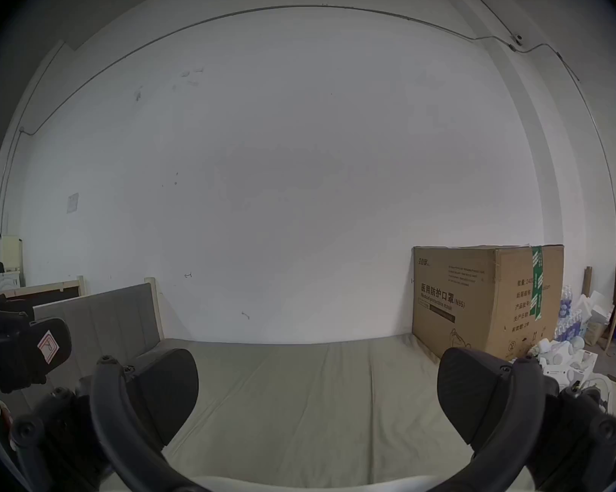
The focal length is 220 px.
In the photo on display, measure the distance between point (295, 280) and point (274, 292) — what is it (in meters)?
0.128

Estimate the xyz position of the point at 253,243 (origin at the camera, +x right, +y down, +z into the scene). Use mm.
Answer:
(-280, -12, 1090)

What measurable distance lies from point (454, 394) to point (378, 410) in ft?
2.111

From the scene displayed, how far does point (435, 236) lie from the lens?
3.544 ft

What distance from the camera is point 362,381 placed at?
680 mm

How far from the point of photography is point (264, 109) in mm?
1095

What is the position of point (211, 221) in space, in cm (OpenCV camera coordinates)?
(-52.3, -13.5, 109.3)

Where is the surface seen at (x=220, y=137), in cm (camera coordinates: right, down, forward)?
(-51.4, -63.6, 109.6)

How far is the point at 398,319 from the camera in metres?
1.081

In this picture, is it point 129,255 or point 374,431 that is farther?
point 129,255

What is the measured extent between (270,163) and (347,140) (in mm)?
441

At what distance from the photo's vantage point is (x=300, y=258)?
3.573ft

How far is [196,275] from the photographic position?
3.585 ft

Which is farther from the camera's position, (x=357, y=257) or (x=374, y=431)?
(x=357, y=257)

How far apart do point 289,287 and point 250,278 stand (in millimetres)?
210

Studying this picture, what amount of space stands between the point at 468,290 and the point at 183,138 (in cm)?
166.5

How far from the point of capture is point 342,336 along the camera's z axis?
108.0cm

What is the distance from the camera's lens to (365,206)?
108.7cm

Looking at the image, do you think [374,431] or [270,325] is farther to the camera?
[270,325]

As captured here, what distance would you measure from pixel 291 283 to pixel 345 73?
1345 mm

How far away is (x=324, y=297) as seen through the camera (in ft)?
3.563
